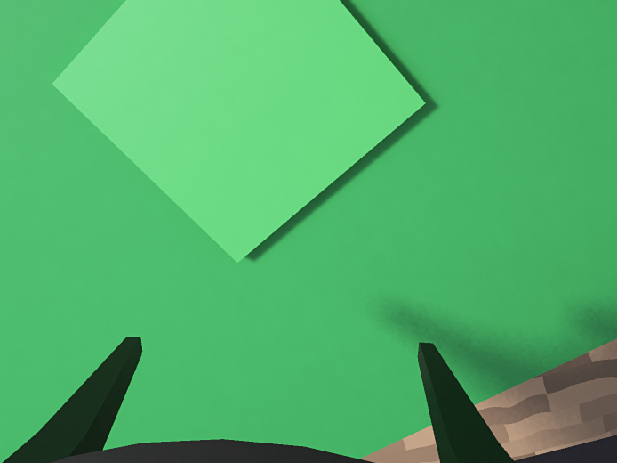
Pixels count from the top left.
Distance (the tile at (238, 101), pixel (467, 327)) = 11.3 cm.
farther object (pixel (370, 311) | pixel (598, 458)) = Pixel (598, 458).
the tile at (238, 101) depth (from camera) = 18.4 cm.
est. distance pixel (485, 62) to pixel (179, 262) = 12.1 cm.
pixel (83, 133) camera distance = 19.7 cm.
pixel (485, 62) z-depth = 18.2 cm.
